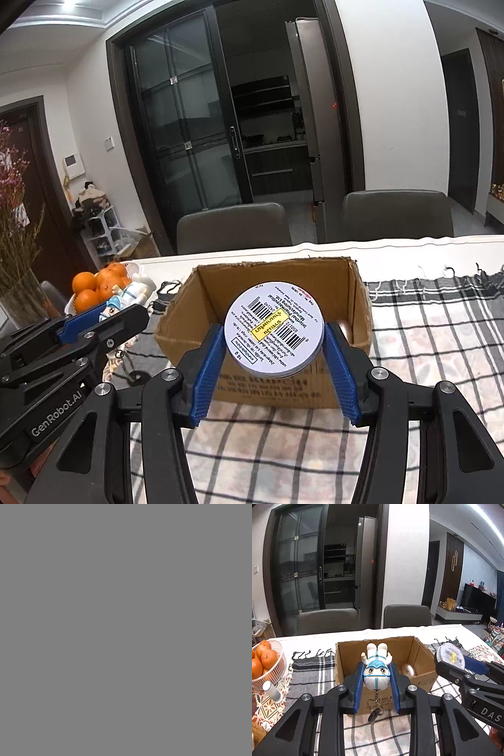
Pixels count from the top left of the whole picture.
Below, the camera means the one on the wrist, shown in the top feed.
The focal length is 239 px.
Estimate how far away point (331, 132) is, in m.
1.354
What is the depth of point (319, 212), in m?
1.729
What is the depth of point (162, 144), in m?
1.416
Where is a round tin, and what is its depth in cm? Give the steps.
Location: (274, 334)
Endpoints: (223, 330), (323, 330)
Size in pixels = 323 − 223 = 100 px
Actual size ≈ 4.7 cm
Depth = focal length × actual size ÷ size in pixels = 239 × 4.7 ÷ 100 = 11.2 cm
